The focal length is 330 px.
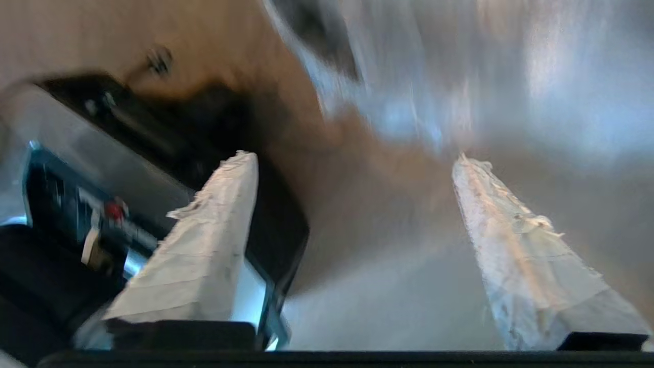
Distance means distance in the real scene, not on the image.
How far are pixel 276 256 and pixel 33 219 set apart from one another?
439 millimetres

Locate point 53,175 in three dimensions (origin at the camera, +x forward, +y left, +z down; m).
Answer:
(0.474, 0.400, -0.012)

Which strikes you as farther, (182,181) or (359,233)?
(359,233)

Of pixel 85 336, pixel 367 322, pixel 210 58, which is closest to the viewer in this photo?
pixel 85 336

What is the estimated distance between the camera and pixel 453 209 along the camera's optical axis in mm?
537

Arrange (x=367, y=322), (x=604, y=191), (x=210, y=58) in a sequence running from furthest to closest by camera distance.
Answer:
(x=367, y=322) > (x=210, y=58) > (x=604, y=191)

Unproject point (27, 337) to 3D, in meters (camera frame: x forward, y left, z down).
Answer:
(0.306, 0.283, 0.144)

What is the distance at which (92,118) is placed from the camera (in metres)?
0.37

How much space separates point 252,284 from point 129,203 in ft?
0.61

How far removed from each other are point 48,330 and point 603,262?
0.71 m

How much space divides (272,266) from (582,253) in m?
0.46

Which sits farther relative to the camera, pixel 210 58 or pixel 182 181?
pixel 210 58

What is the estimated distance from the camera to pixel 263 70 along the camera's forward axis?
538 millimetres

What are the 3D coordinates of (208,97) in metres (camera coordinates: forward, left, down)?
(0.513, 0.188, -0.135)

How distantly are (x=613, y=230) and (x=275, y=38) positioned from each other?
22.38 inches

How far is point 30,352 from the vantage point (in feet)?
0.97

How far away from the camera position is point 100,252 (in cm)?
57.9

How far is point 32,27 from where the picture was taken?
2.252 ft

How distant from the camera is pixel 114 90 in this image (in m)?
0.43

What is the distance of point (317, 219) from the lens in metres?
0.65

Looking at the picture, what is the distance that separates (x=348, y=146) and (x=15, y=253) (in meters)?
0.45

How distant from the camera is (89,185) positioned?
43.0 cm
